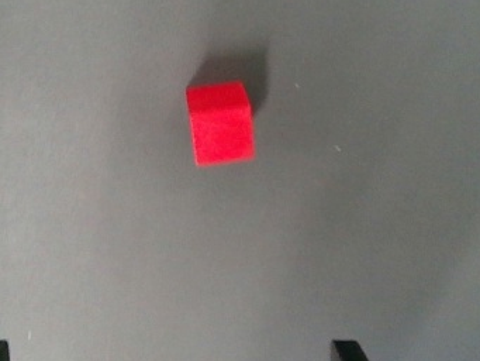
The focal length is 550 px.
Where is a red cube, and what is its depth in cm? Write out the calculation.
Pixel: (221, 116)
Edges: (190, 127), (253, 119)
Span in the image = sqrt((253 - 190)**2 + (127 - 119)**2) = 64 px
Real span ~ 3.5 cm
Depth = focal length * real span / span in the image = 550 * 3.5 / 64 = 30.1 cm
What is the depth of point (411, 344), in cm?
47.6
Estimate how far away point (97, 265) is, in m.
0.40
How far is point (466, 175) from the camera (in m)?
0.39
